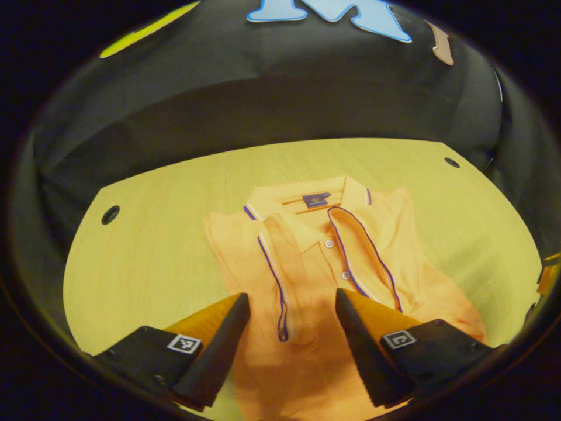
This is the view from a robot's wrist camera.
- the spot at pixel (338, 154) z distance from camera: 388 millimeters.
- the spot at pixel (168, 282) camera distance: 184 millimeters.
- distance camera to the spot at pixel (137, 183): 359 millimeters.
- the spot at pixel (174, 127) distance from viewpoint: 340 millimeters.
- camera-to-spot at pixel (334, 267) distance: 188 millimeters.
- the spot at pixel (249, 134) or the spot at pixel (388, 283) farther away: The spot at pixel (249, 134).
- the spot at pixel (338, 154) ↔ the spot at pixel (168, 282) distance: 414 millimeters.
